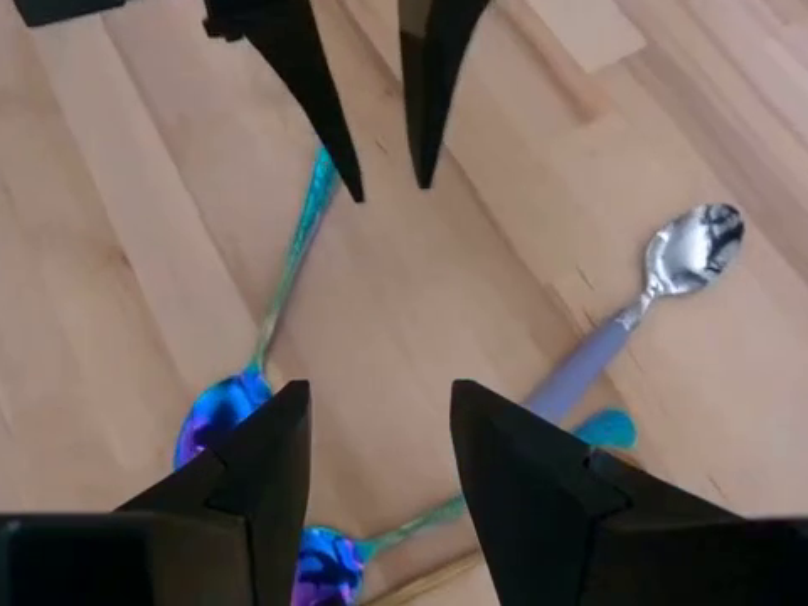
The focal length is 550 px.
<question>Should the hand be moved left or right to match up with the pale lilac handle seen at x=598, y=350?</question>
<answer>right</answer>
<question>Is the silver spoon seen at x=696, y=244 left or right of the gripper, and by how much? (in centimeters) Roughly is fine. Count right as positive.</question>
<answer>16</answer>
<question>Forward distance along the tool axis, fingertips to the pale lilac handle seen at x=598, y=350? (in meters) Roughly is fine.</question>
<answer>0.14</answer>
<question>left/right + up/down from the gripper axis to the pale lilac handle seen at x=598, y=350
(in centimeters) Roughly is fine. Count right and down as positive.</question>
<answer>[11, 6]</answer>
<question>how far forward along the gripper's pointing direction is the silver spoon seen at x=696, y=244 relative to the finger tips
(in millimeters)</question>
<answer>157</answer>
